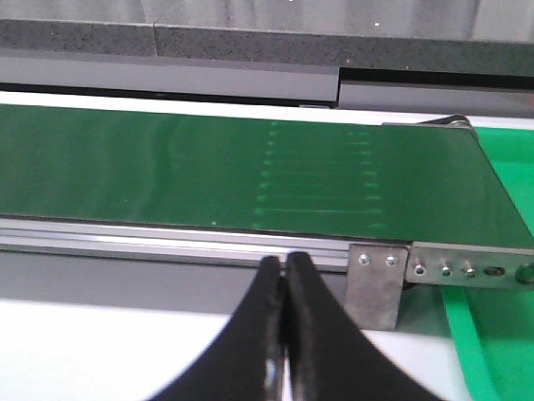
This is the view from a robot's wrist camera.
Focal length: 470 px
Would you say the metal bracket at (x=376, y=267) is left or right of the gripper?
Right.
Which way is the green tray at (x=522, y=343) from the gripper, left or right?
Right.
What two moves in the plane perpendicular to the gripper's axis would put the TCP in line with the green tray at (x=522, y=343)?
Right by 146 mm, down by 138 mm.
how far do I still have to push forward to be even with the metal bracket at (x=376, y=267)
139 mm.
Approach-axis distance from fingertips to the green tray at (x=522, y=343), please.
138 mm.
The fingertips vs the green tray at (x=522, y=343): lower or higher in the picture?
Higher.
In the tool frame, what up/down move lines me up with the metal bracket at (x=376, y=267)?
Down by 84 mm.
